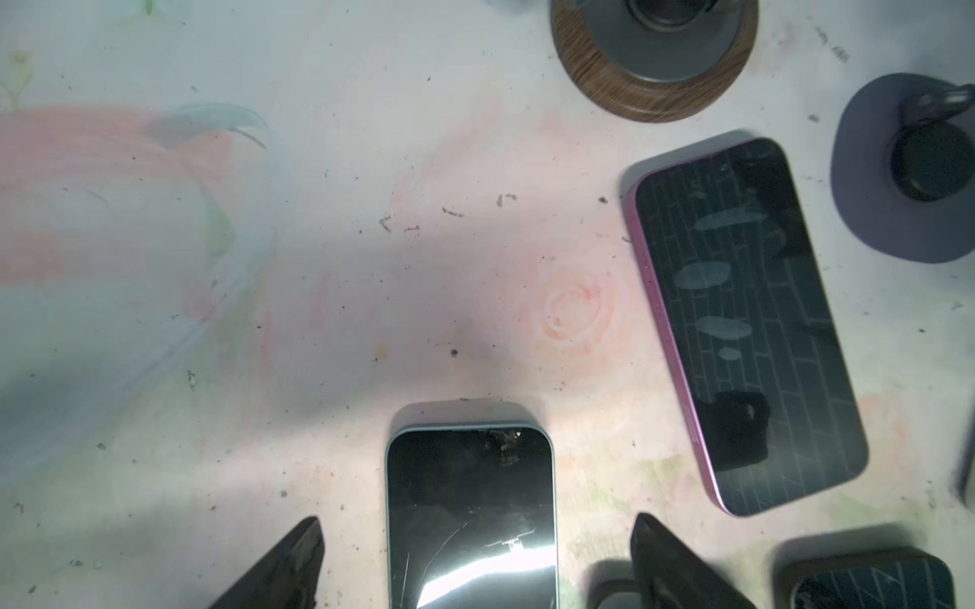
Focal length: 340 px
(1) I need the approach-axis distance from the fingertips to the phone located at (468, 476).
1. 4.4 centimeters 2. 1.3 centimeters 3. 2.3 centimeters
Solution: 1
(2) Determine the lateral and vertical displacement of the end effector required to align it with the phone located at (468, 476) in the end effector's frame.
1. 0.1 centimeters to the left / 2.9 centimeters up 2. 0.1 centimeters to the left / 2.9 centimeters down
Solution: 2
